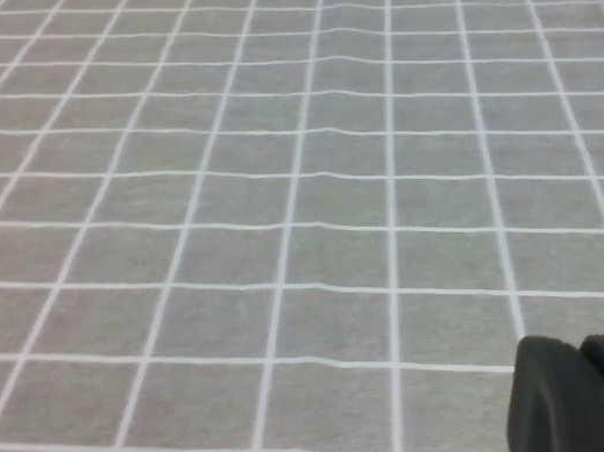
Q: From the camera, how far is the point at (x=516, y=196)?
A: 32.9 centimeters
Q: Depth estimate for the point at (x=388, y=253), please.
A: 30.5 centimeters
Q: From this vantage point, how far off is the point at (x=224, y=212)?
A: 33.3 centimeters
Q: Please report how much more distance separates the camera from the point at (x=438, y=56) than from the point at (x=434, y=280).
A: 14.3 centimeters
